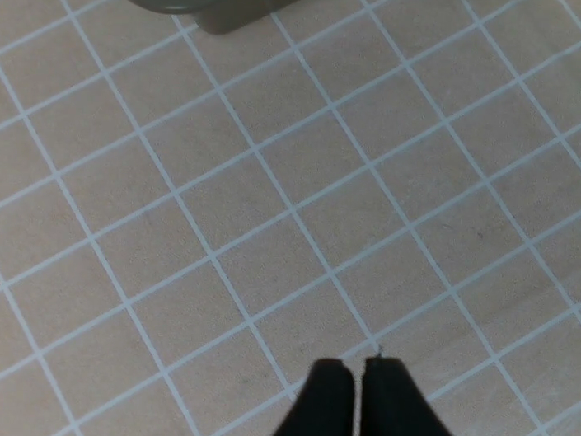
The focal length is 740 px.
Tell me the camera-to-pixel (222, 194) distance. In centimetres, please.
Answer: Its depth is about 39.5 cm.
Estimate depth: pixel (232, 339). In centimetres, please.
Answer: Close to 37.5 cm.
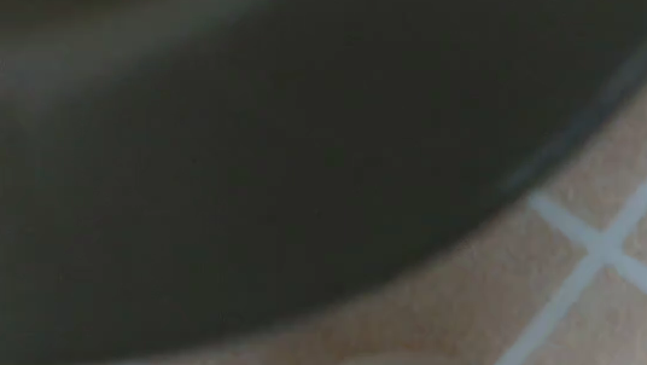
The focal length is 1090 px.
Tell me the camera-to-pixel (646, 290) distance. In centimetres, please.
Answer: Its depth is about 13.6 cm.
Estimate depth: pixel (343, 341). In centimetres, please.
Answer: Close to 13.8 cm.
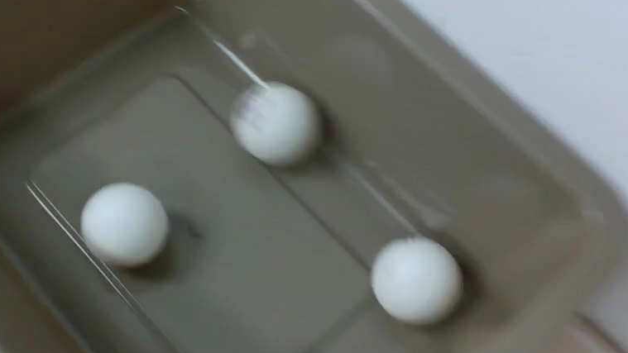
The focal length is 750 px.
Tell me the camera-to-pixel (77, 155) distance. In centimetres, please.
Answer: Its depth is about 38.2 cm.
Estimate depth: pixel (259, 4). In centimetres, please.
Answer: Close to 38.7 cm.
